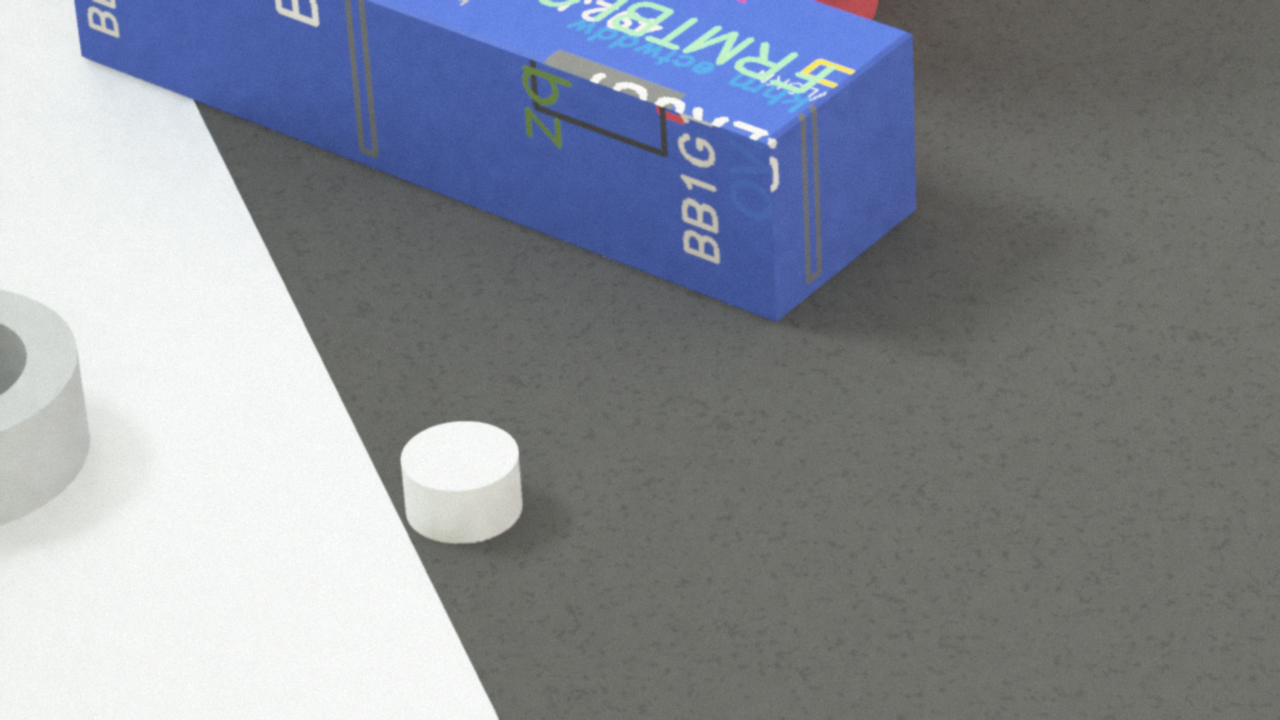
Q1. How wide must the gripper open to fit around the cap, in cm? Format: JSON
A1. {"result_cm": 2.0}

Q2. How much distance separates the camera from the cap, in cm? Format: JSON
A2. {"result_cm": 81.3}

